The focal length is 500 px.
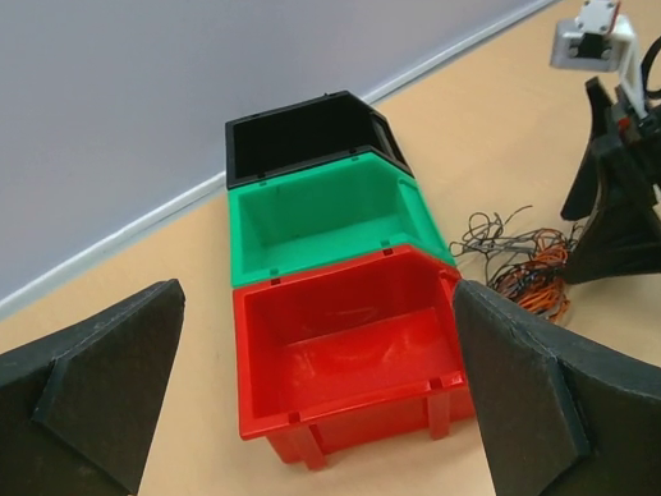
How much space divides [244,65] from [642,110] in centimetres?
40.8

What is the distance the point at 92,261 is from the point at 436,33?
545mm

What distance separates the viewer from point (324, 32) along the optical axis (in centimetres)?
59.5

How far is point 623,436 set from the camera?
6.3cm

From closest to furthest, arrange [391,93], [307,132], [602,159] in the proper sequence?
[602,159], [307,132], [391,93]

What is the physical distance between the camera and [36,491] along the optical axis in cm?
7.9

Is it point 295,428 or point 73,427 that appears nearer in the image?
point 73,427

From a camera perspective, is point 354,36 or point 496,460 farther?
point 354,36

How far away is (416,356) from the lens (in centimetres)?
40.4

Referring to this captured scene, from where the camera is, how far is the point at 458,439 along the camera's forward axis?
0.36 meters

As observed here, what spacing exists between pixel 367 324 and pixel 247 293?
0.11 metres

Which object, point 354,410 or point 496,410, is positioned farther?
point 354,410

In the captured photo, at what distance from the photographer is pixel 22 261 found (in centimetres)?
54.1

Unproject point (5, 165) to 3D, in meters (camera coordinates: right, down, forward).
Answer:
(-0.313, -0.079, 0.478)

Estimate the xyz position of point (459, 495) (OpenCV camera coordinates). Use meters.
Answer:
(0.086, 0.164, 0.333)

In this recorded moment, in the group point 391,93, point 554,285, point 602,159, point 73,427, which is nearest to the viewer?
point 73,427

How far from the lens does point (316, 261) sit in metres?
0.39

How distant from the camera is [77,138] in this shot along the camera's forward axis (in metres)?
0.50

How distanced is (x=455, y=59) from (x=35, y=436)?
0.74m

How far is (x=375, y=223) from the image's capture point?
50.9cm

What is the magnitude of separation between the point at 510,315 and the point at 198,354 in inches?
14.98

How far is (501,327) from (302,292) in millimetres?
287

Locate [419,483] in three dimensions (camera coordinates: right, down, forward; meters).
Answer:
(0.061, 0.160, 0.342)
